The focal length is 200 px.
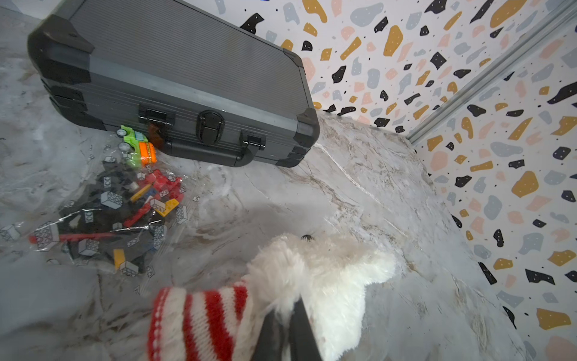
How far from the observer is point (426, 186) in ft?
1.94

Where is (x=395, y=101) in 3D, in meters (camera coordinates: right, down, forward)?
(0.330, -0.244, 0.603)

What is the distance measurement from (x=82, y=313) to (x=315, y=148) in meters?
0.41

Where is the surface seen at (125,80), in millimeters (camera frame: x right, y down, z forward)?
(-166, -107, 213)

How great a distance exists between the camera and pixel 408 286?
373 millimetres

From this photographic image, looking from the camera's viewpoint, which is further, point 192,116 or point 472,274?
point 472,274

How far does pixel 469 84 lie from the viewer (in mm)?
593

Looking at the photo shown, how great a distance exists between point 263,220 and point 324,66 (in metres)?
0.38

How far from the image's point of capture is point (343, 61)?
478 mm

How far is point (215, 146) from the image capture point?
299 millimetres

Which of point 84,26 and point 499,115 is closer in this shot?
point 84,26

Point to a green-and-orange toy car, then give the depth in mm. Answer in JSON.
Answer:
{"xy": [138, 146], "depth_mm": 252}

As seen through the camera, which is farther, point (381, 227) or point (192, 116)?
point (381, 227)

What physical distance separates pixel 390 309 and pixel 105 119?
0.47 metres

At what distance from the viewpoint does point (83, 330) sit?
17.9cm

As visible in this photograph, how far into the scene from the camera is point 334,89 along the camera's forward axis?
534mm

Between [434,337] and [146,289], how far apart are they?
1.447 ft

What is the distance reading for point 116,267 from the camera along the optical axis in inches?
7.64
